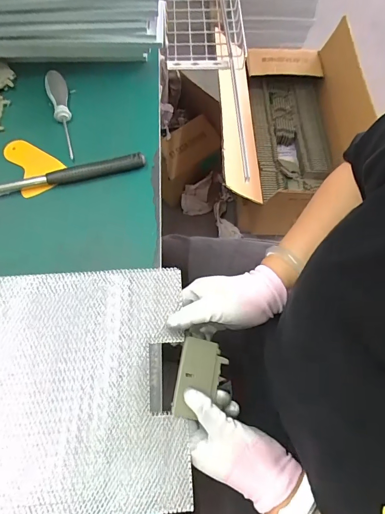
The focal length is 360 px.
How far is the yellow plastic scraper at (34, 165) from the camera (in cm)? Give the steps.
Opposite edges: (2, 152), (51, 187)
Physical span across the view ≈ 8.5 cm
Apparent span = √((51 - 2)² + (187 - 152)²) = 60 px
Depth = focal length · physical span / apparent span = 360 · 8.5 / 60 = 51.0 cm
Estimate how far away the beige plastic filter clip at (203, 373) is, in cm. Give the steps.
Opposite edges: (208, 340), (192, 420)
Physical span across the view ≈ 9.3 cm
Apparent span = √((208 - 192)² + (420 - 340)²) = 82 px
Depth = focal length · physical span / apparent span = 360 · 9.3 / 82 = 40.8 cm
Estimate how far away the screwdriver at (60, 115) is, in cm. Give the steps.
Opposite edges: (50, 70), (73, 161)
Physical span across the view ≈ 13.9 cm
Apparent span = √((73 - 50)² + (161 - 70)²) = 94 px
Depth = focal length · physical span / apparent span = 360 · 13.9 / 94 = 53.2 cm
